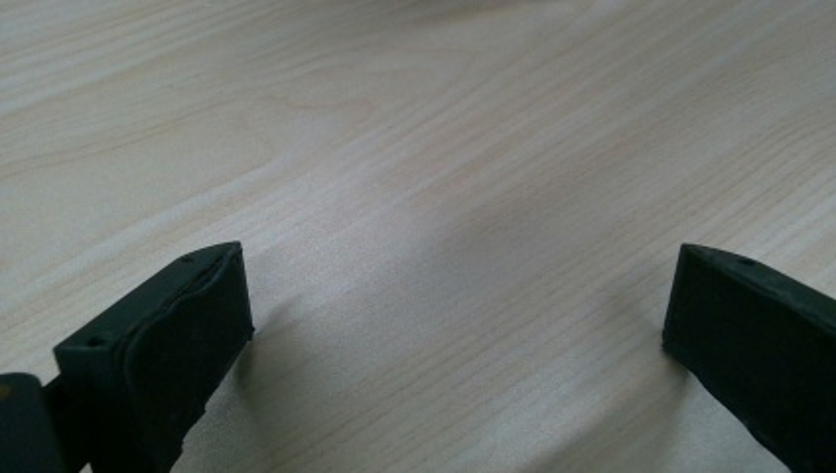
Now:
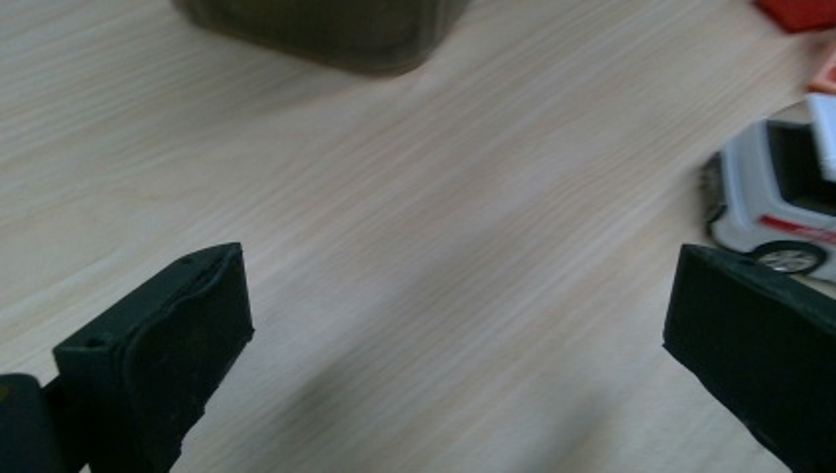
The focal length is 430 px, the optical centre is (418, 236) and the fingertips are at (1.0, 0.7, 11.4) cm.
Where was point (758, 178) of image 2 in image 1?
out of view
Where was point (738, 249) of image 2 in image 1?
out of view
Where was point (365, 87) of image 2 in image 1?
[536, 3]
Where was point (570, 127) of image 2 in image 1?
[788, 62]
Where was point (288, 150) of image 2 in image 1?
[453, 67]
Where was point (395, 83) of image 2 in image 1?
[569, 2]
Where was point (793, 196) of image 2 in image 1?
out of view
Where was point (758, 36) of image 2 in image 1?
out of view
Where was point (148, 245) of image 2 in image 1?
[306, 157]
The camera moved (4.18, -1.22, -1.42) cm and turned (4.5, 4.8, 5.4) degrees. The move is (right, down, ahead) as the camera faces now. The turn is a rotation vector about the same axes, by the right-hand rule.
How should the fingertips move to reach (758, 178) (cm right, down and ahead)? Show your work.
Same point in image 1: out of view, so can't triangulate
Depth by eye: about 12.0 cm
Right of the camera = (x - centre x) * depth / focal length = (758 - 418) * 12.0 / 430 = 9.5 cm
Down from the camera = (y - centre y) * depth / focal length = (178 - 236) * 12.0 / 430 = -1.6 cm
Offset = (right, down, depth) - fingertips = (9.5, -1.6, 12.0) - (1.0, 0.7, 11.4) = (8.5, -2.3, 0.6) cm
Between the fingers? no
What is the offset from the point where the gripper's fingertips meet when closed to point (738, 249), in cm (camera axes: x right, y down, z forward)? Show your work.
Same point in image 1: out of view, so can't triangulate
Depth by eye: about 12.7 cm
Right of the camera = (x - centre x) * depth / focal length = (738 - 418) * 12.7 / 430 = 9.5 cm
Down from the camera = (y - centre y) * depth / focal length = (249 - 236) * 12.7 / 430 = 0.4 cm
Offset = (right, down, depth) - fingertips = (9.5, 0.4, 12.7) - (1.0, 0.7, 11.4) = (8.5, -0.3, 1.3) cm
Between the fingers? no
